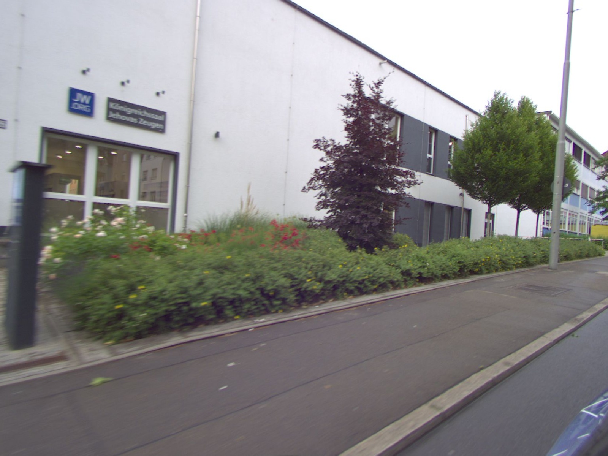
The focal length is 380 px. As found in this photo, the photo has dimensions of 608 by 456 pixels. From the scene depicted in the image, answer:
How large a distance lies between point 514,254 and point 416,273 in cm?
521

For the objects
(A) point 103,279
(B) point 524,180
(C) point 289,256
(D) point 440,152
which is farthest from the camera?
(D) point 440,152

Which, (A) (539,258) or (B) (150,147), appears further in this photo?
(A) (539,258)

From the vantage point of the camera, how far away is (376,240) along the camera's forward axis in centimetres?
1117

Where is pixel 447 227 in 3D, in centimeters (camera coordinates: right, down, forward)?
(886, -4, 2369)

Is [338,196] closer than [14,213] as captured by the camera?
No

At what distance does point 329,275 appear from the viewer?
6.50 m

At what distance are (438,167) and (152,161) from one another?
15798 mm

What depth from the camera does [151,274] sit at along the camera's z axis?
471 centimetres

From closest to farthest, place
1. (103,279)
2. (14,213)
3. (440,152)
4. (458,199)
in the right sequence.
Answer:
1. (103,279)
2. (14,213)
3. (440,152)
4. (458,199)

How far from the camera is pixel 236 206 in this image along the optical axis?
1291cm

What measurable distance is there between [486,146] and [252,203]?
481 inches

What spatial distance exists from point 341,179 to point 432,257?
13.2ft

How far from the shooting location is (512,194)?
696 inches

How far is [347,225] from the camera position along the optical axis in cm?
1114

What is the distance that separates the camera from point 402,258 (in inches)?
331

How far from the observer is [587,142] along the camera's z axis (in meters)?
40.6

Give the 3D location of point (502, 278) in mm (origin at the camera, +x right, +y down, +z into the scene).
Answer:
(5068, 1232, 9845)

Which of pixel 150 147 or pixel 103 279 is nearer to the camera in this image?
pixel 103 279

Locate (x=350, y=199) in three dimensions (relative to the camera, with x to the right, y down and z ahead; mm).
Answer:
(1333, -797, 11028)

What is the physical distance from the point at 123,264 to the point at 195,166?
7372 millimetres

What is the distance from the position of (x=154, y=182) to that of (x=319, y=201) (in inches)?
241

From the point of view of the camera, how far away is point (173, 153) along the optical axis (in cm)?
1147
